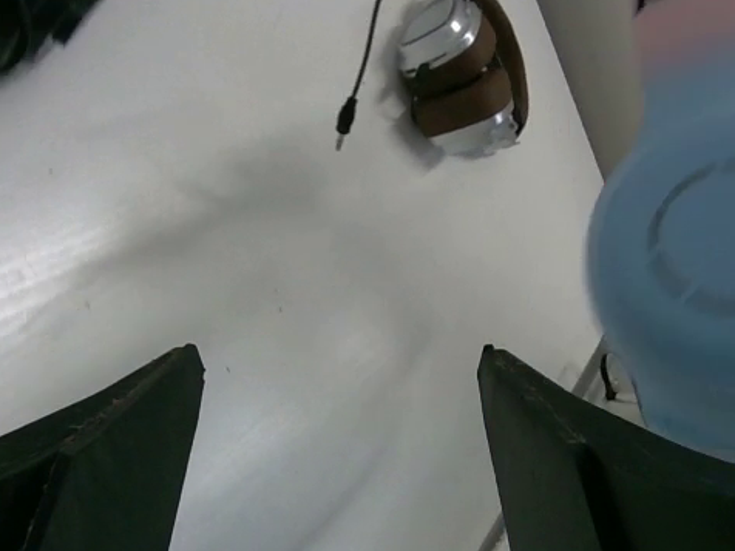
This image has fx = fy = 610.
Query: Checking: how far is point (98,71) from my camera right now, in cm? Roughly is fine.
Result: 31
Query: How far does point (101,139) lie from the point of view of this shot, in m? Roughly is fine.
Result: 0.30
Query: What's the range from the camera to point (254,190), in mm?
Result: 364
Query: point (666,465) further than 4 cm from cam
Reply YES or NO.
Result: YES
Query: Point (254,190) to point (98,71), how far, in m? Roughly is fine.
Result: 0.10
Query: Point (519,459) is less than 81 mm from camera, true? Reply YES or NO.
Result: NO
